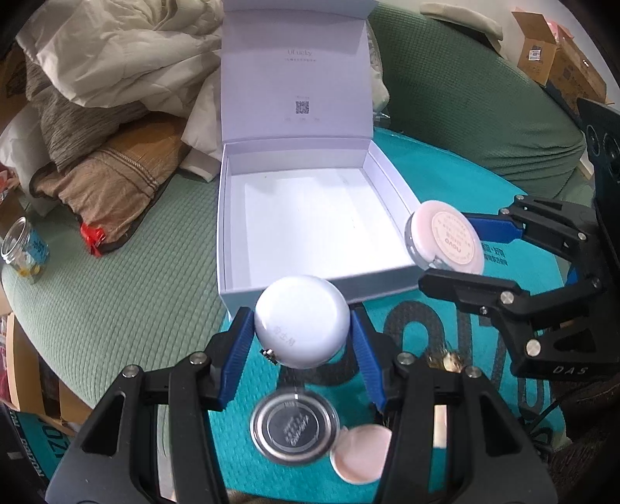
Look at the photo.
**What is the depth value of point (452, 379)? [cm] Leave out the unit.**
6.5

**In this photo, does point (176, 95) lie less than 12 cm from the point the shot was taken from? Write 1 for yes and 0 for no.**
0

**How far away does point (340, 49) sit from the point where this was shot? [cm] Leave out the unit.**
26.8

**Give an estimate of the distance between point (348, 388) and point (272, 78). [cm] Leave out the unit.**
40.1

**Looking at this photo, is point (297, 63) or point (348, 388) farther from where the picture was taken?**
point (297, 63)

